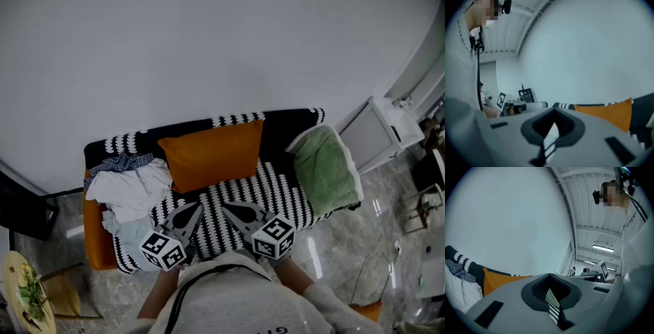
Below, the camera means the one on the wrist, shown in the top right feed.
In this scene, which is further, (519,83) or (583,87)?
(519,83)

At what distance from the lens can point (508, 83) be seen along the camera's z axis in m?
1.879

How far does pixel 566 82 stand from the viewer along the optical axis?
68.1 centimetres

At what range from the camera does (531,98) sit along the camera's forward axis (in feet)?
4.805

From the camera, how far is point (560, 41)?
60.9 cm

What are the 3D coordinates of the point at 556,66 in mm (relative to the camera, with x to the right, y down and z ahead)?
(93, -254, 766)

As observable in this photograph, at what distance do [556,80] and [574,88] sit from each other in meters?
0.307

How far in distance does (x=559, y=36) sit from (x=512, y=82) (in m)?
2.243

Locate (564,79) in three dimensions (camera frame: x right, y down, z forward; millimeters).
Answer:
(197, -48, 705)

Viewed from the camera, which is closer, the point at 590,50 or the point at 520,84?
the point at 590,50

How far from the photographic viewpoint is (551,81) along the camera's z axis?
2.967 ft

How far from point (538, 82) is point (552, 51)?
73.0 centimetres

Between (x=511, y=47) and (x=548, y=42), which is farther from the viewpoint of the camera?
(x=511, y=47)

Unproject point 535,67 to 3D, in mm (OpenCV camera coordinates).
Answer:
(-339, -384, 1219)

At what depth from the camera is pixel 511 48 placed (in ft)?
5.795

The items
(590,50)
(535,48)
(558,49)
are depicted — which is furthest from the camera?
(535,48)

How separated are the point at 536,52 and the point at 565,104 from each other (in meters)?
1.186

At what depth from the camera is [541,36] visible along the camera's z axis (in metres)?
0.861

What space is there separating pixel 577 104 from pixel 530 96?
1230mm

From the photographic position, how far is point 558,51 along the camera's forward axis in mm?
671

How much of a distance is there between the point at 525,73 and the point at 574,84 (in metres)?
1.734

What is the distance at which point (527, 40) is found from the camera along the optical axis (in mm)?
1367

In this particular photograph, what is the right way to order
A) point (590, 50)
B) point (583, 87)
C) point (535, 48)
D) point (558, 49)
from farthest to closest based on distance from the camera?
point (535, 48) → point (558, 49) → point (583, 87) → point (590, 50)
